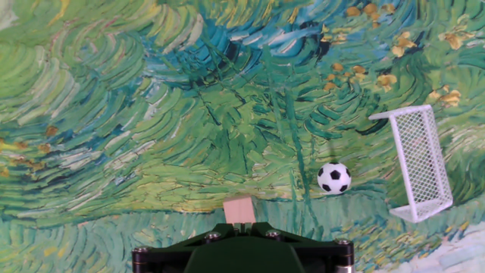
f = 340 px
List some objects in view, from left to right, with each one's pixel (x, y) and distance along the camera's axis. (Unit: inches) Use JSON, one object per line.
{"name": "pink wooden block", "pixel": [239, 209], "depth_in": 14.4}
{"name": "black and white soccer ball", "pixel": [333, 178], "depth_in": 14.3}
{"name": "white toy soccer goal", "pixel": [414, 129], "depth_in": 15.4}

